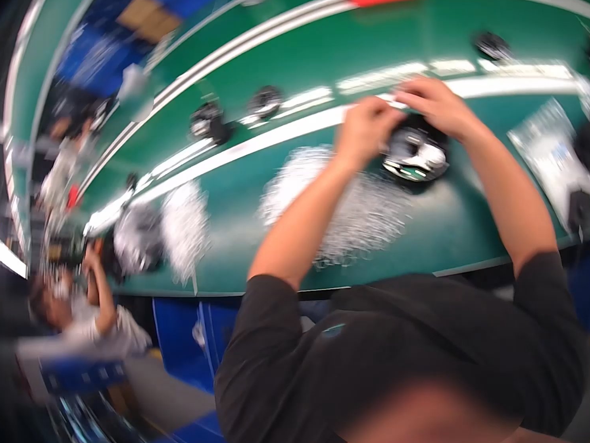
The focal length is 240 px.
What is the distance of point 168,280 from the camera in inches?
27.87

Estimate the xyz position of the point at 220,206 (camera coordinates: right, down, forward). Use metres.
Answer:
(-0.201, -0.040, 0.632)

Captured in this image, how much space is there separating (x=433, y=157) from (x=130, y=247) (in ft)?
3.017

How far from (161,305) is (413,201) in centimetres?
114.5

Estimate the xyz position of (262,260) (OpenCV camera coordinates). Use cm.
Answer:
(-5.0, 5.9, 37.1)

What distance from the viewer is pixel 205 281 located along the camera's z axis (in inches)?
24.81

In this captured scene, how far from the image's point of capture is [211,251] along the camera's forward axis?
62.4cm

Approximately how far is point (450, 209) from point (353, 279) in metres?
0.231

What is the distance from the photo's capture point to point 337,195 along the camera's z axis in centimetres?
35.4

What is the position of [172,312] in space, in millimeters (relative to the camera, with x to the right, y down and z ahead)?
(-583, 422, 986)

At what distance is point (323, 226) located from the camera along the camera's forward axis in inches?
14.57

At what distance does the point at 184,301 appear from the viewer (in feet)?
3.233

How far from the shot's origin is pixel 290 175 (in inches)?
20.63

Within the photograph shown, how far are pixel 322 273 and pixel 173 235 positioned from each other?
1.608 ft

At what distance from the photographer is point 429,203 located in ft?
1.318

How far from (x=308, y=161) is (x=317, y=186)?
179 mm

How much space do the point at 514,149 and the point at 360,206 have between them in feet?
1.158

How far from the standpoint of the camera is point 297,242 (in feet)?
1.176
